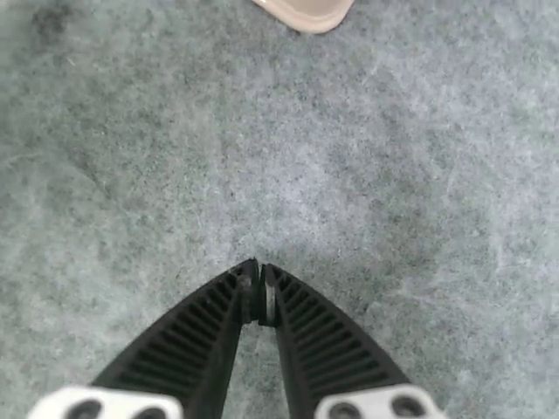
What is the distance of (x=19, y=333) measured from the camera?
0.128m

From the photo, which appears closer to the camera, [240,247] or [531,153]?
[240,247]

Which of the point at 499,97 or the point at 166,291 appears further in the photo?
the point at 499,97

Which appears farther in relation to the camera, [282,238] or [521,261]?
[521,261]

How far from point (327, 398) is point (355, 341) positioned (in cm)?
1.9

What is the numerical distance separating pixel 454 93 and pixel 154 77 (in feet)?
0.445

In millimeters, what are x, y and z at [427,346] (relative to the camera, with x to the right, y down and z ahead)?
(58, 57, 165)

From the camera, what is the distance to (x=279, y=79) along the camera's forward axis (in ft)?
0.544

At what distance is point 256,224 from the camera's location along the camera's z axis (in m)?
0.155

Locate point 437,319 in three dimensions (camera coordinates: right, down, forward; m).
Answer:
(0.063, 0.047, 0.168)

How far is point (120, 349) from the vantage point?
0.443ft

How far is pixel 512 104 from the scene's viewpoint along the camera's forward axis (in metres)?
0.196

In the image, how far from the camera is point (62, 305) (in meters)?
0.132

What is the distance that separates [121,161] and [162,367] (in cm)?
8.6

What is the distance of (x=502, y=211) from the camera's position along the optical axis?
7.28 inches

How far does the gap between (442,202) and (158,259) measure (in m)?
0.124

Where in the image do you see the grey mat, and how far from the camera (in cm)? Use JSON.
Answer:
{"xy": [393, 175], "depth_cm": 17.4}

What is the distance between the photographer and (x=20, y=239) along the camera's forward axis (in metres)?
0.132
